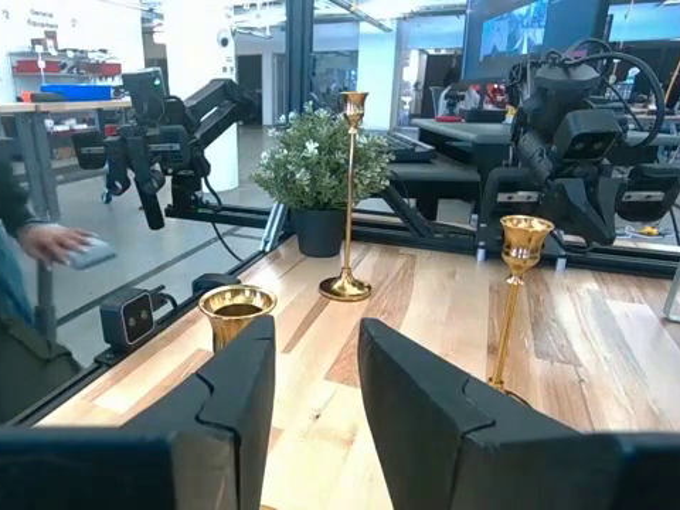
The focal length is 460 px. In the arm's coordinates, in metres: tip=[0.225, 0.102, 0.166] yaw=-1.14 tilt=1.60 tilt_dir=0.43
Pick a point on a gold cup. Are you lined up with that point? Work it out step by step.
Gold cup: pixel (234, 303)
Where the gripper would land, going straight down: below the image
Gap right in the image ≈ -0.028 m
Gap up in the image ≈ 0.089 m
Image right, in the arm's axes = (cos(yaw), sin(yaw)) = (cos(-1.14), sin(-1.14)) = (0.418, -0.909)
Image up, in the arm's axes = (-sin(yaw), cos(yaw)) = (0.909, 0.418)
Move = gap right × image right + gap up × image up = -0.028 × (0.418, -0.909) + 0.089 × (0.909, 0.418) = (0.069, 0.063) m
New position = tip + move = (0.225, 0.102) + (0.069, 0.063) = (0.294, 0.165) m
Distance to move = √(0.069² + 0.063²) = 0.093 m
Lined up (within 0.02 m)? 0.093 ≥ 0.02, so no
